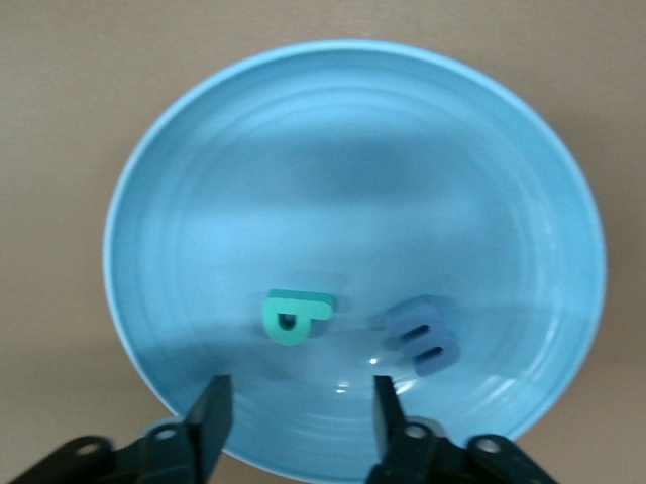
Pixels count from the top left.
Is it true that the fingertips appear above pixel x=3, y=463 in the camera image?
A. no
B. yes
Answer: B. yes
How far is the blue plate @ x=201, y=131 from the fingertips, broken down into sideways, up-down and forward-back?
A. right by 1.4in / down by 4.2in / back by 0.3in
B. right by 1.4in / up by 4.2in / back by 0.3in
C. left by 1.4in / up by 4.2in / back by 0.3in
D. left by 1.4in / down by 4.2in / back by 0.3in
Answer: C. left by 1.4in / up by 4.2in / back by 0.3in
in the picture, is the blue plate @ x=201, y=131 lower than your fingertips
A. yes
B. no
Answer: B. no
